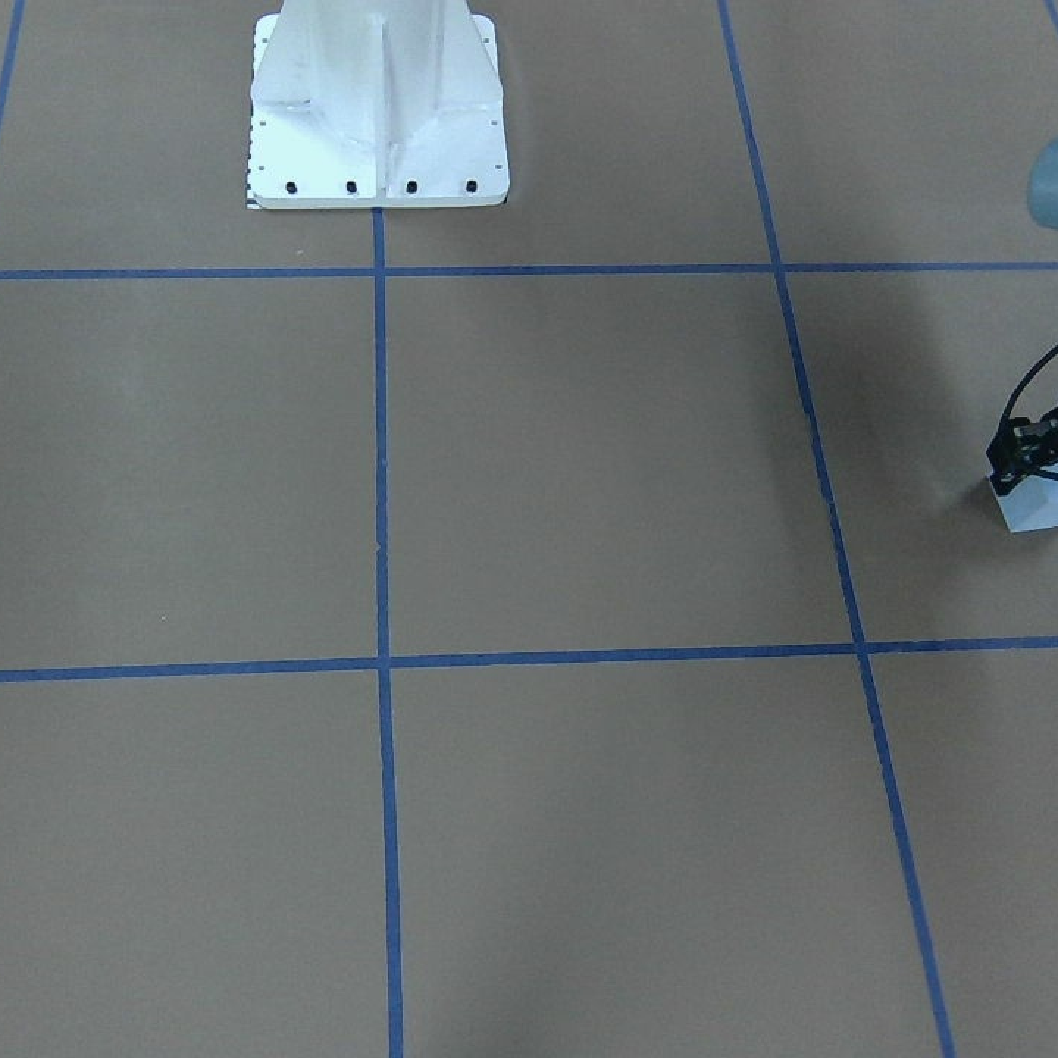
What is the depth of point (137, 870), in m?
0.761
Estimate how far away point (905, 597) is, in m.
0.880
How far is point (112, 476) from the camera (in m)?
0.894
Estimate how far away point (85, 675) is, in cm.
81.8
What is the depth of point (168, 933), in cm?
74.4
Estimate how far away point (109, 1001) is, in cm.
72.3
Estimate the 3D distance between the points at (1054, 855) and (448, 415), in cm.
61.2
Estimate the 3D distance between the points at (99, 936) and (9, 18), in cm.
96.8
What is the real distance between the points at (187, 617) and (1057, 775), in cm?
72.0
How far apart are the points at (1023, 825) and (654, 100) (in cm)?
80.9
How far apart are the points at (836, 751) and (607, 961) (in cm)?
25.2
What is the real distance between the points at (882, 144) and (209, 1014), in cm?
106.9
